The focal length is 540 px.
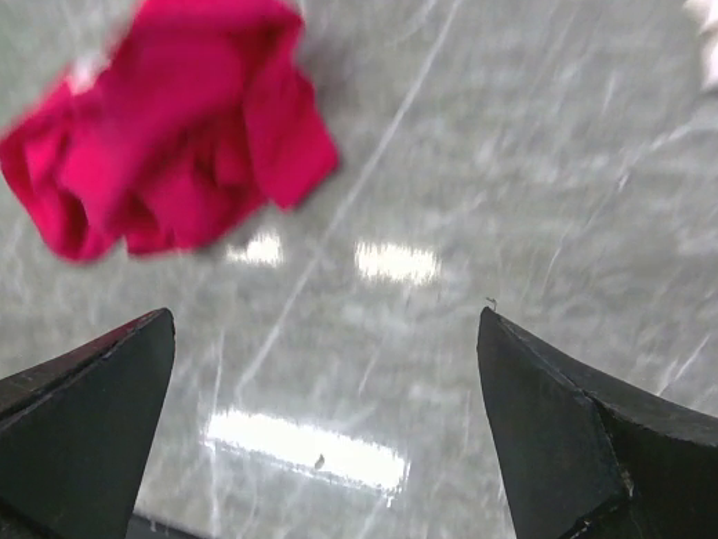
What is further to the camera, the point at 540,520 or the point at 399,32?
the point at 399,32

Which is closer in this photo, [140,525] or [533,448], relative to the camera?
[533,448]

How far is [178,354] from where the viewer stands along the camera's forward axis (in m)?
0.420

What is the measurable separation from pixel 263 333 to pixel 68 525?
307mm

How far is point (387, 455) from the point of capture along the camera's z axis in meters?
0.356

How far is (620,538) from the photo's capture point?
7.4cm

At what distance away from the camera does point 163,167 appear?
0.378 metres

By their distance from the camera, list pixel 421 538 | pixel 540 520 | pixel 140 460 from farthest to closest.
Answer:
pixel 421 538
pixel 140 460
pixel 540 520

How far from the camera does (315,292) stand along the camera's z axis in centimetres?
39.0

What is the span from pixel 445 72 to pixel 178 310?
0.271 metres

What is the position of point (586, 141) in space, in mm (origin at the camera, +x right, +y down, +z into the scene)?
(145, -82, 347)

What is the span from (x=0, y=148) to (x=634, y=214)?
0.501m

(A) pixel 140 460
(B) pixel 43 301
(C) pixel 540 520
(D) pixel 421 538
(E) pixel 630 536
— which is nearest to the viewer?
(E) pixel 630 536

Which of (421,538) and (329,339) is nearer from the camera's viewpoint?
(421,538)

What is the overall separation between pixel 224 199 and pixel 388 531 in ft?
0.838

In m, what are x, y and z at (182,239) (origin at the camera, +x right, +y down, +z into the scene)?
(-0.133, -0.023, 0.404)

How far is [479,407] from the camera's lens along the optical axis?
343mm

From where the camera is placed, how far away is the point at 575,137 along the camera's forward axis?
1.147 ft

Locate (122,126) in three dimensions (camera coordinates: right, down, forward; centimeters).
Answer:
(-16.0, -9.6, 35.6)

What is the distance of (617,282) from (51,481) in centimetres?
31.8

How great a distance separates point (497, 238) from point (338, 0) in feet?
0.760

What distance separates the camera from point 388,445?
357 mm

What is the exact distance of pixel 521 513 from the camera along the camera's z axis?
0.372ft
